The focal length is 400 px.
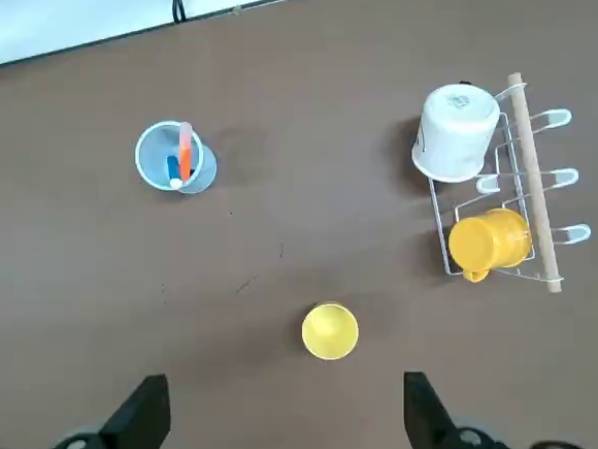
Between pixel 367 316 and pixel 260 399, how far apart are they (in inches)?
8.42

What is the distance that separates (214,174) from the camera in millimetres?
618

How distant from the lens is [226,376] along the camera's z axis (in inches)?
24.52

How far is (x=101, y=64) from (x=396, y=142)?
47.2 cm

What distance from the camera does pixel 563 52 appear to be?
1.962 feet

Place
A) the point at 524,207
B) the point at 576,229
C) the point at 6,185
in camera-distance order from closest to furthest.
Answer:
the point at 576,229, the point at 524,207, the point at 6,185

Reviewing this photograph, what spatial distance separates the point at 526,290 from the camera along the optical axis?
0.60 meters

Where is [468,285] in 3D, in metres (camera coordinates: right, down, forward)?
(0.262, 0.094, 0.605)

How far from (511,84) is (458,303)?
1.075 feet

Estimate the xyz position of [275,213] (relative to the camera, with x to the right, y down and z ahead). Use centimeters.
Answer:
(-3.5, -1.7, 61.9)

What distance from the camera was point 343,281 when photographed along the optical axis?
615mm

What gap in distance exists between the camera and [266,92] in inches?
24.38

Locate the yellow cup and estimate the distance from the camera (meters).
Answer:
(331, 330), 0.575 meters

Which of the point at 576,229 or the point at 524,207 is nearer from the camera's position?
the point at 576,229

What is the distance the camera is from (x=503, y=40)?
1.976 feet

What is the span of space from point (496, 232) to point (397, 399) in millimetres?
317

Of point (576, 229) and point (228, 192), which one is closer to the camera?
point (576, 229)

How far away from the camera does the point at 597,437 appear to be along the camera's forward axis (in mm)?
594
